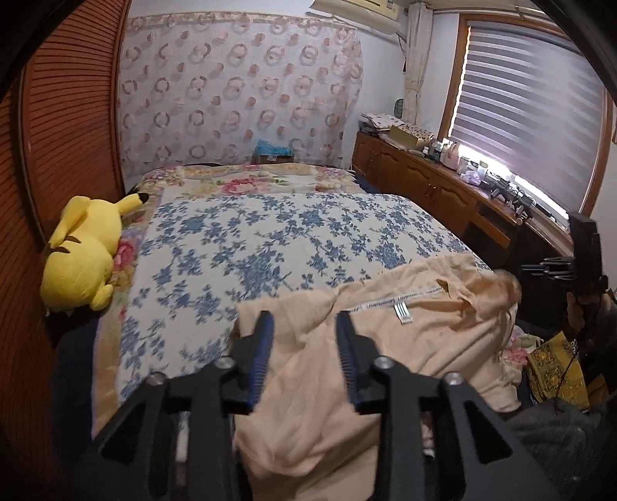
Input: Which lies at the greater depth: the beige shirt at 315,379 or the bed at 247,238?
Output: bed
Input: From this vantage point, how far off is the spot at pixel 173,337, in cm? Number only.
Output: 22.4
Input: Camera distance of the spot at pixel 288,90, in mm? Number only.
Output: 1796
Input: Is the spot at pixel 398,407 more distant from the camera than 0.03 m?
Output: yes
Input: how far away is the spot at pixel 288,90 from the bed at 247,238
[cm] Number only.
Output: 205.0
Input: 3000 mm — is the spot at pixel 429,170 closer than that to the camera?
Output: yes
